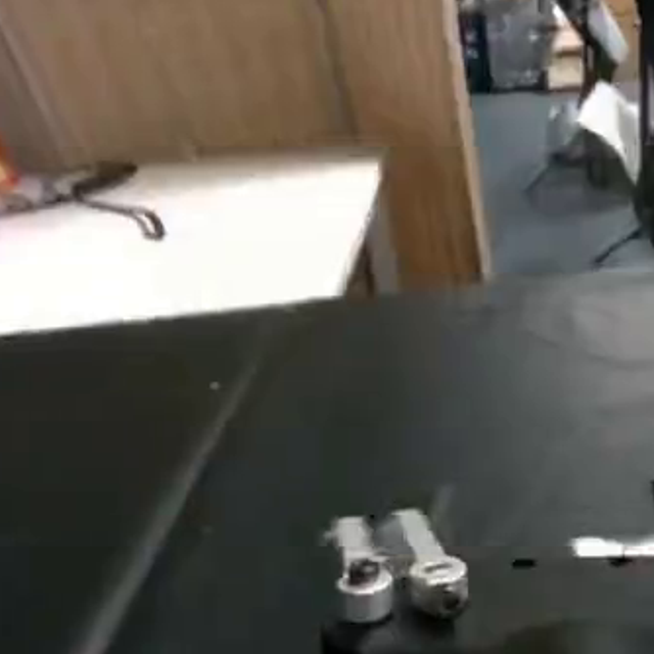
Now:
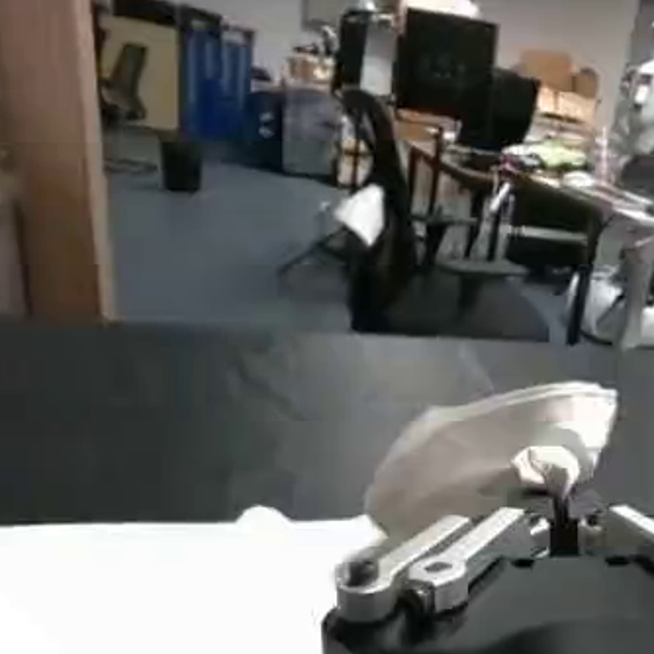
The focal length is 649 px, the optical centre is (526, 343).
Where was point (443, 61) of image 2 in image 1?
out of view
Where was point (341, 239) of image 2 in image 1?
[582, 146]
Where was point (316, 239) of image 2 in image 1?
[551, 152]
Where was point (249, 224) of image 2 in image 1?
[484, 149]
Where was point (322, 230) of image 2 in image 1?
[555, 140]
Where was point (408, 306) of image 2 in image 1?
out of view
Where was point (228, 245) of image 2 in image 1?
hidden
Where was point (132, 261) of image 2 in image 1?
hidden
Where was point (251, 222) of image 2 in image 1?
[486, 147]
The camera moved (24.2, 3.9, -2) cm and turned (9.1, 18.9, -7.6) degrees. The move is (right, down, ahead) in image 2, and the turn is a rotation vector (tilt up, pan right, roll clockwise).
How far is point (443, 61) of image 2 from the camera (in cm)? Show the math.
Same point in image 1: out of view, so can't triangulate
Depth by eye ≈ 222.0 cm
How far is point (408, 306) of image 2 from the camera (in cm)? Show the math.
Same point in image 1: out of view, so can't triangulate
Depth by eye ≈ 163.4 cm
